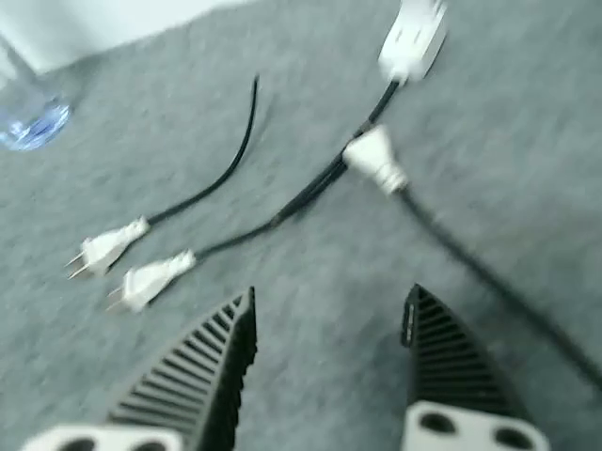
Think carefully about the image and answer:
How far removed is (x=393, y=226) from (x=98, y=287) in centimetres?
16.8

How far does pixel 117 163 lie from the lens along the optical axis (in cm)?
30.5

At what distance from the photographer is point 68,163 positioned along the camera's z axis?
0.322m

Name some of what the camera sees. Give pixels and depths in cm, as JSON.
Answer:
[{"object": "grey mat", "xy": [282, 315], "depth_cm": 20.0}]

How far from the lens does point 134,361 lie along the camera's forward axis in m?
0.210

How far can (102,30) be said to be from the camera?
0.399 metres

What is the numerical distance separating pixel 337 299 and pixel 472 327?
5.8 cm

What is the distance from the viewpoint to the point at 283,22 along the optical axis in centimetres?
34.9

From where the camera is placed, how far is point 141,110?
13.15 inches

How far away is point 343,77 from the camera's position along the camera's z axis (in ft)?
0.941

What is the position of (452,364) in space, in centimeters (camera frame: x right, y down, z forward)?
(3.3, 2.9, 9.1)

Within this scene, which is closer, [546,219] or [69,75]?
[546,219]

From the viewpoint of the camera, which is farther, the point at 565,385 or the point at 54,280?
the point at 54,280

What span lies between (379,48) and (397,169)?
0.114m

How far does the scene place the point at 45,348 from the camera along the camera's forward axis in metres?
0.231

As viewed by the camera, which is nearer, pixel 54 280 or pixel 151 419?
pixel 151 419

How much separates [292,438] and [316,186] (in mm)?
125

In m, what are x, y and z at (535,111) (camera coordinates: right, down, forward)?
(0.124, -0.061, 0.224)
